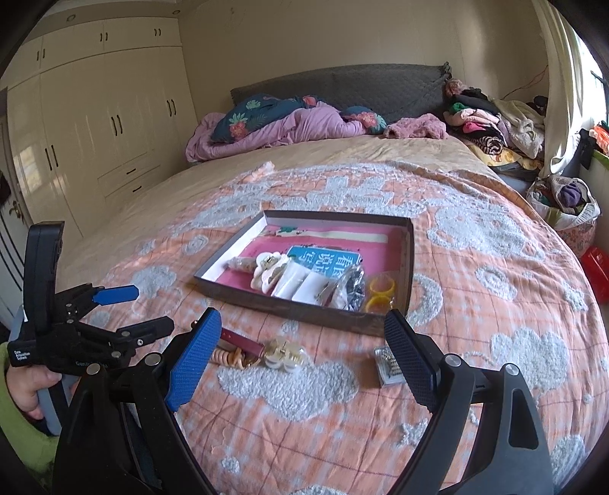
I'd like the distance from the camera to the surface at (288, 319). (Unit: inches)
Roughly 11.5 inches.
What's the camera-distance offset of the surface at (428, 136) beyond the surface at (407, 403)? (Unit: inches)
Roughly 39.6 inches.
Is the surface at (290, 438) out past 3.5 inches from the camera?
Yes.
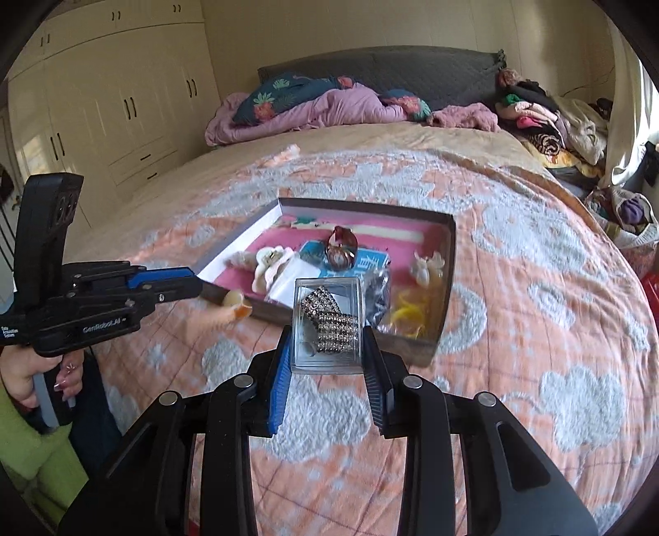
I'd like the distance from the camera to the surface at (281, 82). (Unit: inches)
Roughly 50.9 inches.
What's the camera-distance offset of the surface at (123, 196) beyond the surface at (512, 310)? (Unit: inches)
Roughly 55.3 inches.
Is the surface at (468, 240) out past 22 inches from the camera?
No.
